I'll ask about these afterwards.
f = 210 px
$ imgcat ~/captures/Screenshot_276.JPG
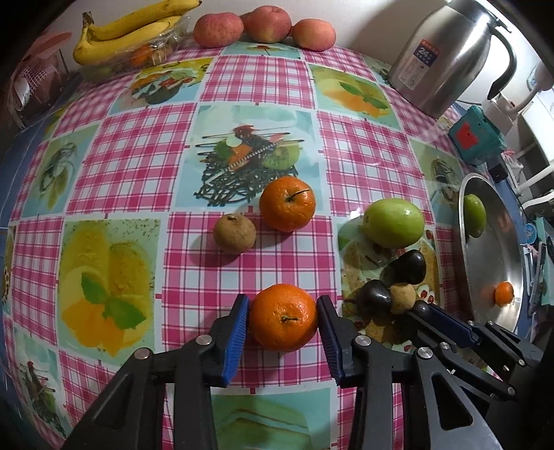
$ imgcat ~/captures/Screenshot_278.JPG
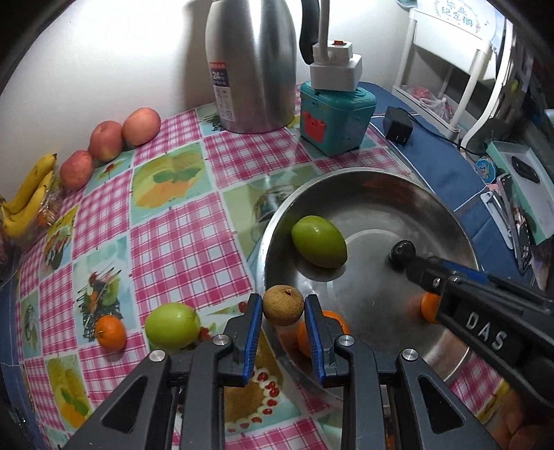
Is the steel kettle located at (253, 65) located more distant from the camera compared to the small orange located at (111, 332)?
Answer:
Yes.
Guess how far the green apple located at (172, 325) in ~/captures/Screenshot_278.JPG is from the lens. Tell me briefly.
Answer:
13.8 cm or so.
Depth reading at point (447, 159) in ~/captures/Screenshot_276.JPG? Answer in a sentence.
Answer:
Point (447, 159) in ~/captures/Screenshot_276.JPG sits about 22.1 cm away.
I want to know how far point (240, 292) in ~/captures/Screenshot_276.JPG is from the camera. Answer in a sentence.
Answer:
It's about 13.7 cm away.
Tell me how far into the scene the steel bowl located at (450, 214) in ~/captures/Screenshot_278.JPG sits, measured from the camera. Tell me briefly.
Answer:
Estimated at 18.2 cm.
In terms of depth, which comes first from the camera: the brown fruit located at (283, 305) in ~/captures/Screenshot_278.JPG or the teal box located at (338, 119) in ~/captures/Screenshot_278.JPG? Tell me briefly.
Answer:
The brown fruit, by the look of it.
